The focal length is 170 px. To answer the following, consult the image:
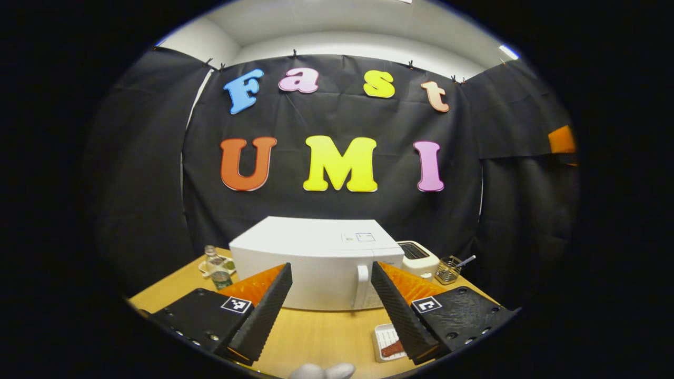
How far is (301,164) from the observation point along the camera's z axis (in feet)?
2.406

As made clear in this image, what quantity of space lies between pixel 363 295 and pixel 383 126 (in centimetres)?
80.9

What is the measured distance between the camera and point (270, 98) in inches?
27.64

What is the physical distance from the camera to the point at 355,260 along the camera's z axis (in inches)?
12.02

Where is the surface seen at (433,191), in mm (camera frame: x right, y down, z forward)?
(507, -4, 772)

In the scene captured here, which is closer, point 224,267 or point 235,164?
point 224,267

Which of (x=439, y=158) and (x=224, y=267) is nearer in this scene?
(x=224, y=267)

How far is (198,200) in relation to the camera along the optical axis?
0.647 meters

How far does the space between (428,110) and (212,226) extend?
1.368 m

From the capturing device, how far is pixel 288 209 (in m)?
0.727

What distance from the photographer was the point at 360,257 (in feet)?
0.999

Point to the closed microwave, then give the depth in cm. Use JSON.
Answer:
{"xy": [316, 263], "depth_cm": 30.3}

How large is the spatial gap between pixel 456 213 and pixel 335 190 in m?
0.701

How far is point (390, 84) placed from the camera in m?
0.755

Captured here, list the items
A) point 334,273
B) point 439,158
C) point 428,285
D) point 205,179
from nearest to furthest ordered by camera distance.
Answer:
point 428,285 → point 334,273 → point 205,179 → point 439,158

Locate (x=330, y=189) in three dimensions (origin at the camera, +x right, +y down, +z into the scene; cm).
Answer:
(-2.6, -1.2, 74.8)

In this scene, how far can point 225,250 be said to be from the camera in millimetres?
612

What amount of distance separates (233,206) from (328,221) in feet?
1.599
